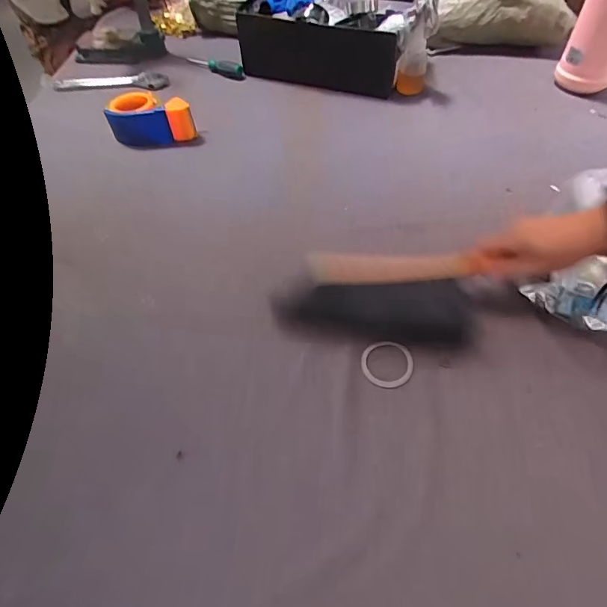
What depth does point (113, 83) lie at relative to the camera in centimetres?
99.9

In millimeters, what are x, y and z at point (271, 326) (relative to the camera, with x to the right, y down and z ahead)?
(-38, 27, 514)

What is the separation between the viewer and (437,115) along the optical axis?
0.82 meters

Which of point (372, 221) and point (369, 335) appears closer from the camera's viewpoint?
point (369, 335)

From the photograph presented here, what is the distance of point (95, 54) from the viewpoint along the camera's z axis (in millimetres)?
1081

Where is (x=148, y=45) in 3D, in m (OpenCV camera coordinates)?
(-0.402, -0.669, 1.119)

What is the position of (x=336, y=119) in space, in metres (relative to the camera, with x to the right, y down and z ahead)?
(0.064, -0.352, 0.829)

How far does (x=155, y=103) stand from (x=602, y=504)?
89.7cm

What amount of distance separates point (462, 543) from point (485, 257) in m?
0.29

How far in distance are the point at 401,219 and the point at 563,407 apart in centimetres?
32.8

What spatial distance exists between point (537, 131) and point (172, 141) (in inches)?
26.51

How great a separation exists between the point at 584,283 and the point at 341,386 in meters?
0.31

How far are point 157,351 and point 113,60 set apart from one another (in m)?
0.94

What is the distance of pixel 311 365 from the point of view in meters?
0.49

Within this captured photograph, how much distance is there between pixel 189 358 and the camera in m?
0.50

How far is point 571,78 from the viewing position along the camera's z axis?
0.82m

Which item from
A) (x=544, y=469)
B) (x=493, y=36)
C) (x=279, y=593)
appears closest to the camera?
(x=279, y=593)

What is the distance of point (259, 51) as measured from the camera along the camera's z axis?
93.0cm

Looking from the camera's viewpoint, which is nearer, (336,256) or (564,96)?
(336,256)

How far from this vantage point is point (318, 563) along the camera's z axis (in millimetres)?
364

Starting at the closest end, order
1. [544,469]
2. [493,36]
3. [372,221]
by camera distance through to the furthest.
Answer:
[544,469] < [372,221] < [493,36]

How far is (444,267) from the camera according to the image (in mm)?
494
